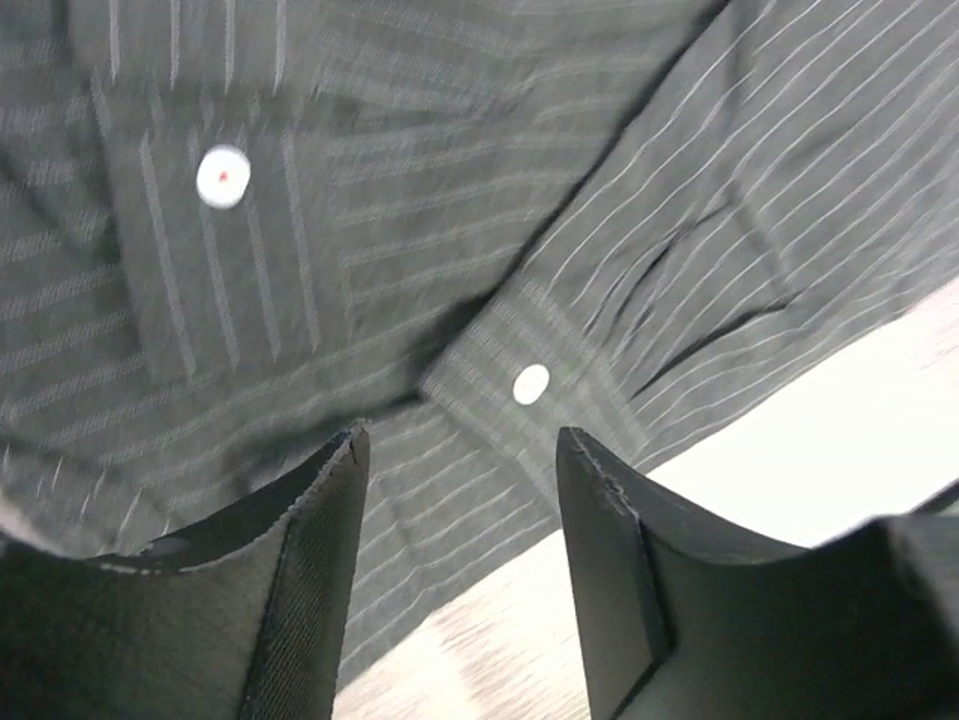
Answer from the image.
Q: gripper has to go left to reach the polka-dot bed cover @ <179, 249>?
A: No polka-dot bed cover in view, so I can't say.
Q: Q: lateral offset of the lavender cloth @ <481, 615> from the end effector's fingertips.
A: I can't spot any lavender cloth.
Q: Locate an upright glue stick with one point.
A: The camera can't see the upright glue stick from here.
